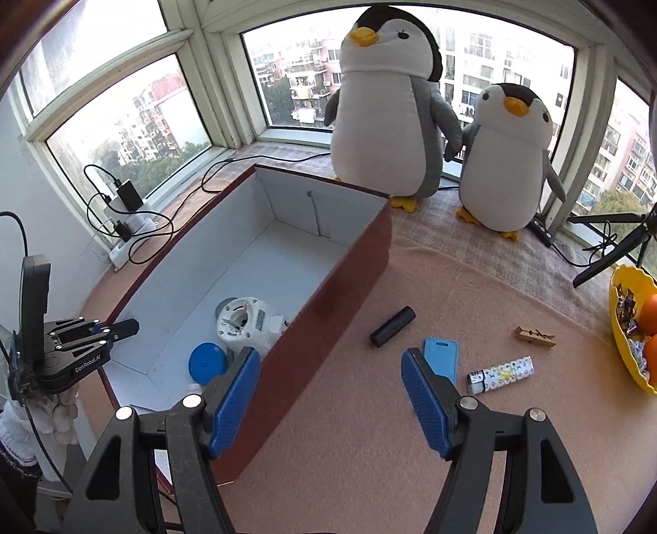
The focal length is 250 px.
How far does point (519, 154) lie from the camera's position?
0.207 metres

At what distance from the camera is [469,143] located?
25.6 cm

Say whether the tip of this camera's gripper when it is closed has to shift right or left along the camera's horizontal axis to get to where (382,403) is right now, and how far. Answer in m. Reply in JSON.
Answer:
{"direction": "right", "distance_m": 0.050}

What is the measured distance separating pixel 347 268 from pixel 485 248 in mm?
228

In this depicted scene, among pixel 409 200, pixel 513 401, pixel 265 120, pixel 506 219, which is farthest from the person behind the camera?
pixel 265 120

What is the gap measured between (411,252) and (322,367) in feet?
0.585

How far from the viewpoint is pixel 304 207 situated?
0.315m

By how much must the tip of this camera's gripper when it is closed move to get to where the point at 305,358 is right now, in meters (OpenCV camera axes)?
(-0.021, 0.024, 0.076)

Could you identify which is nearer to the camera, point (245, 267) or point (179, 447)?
point (179, 447)

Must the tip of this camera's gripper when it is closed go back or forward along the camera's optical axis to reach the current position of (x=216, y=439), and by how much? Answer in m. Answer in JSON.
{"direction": "back", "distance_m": 0.067}

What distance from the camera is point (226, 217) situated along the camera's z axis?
29.4 cm

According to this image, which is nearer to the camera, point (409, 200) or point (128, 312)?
point (128, 312)

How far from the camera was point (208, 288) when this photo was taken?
0.319 metres

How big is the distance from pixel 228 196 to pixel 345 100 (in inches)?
8.18

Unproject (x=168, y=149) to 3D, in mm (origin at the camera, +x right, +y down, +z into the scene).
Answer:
(-399, -336, 466)

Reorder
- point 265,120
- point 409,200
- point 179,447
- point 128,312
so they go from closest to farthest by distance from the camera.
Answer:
point 179,447 < point 128,312 < point 409,200 < point 265,120

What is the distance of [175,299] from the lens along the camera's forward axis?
0.275 meters

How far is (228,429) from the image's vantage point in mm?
73

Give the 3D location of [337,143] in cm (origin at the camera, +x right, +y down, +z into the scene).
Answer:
(1.2, -21.5, 34.3)

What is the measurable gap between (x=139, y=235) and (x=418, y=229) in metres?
0.521

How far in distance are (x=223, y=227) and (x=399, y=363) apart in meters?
0.263

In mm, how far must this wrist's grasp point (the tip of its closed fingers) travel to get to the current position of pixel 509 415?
91

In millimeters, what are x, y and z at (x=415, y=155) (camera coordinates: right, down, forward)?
(115, -174, 295)

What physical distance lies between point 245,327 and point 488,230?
1.148 ft

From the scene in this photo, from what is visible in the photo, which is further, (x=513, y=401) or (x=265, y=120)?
(x=265, y=120)

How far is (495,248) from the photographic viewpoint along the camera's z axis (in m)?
0.300

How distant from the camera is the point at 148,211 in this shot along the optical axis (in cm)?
42.3
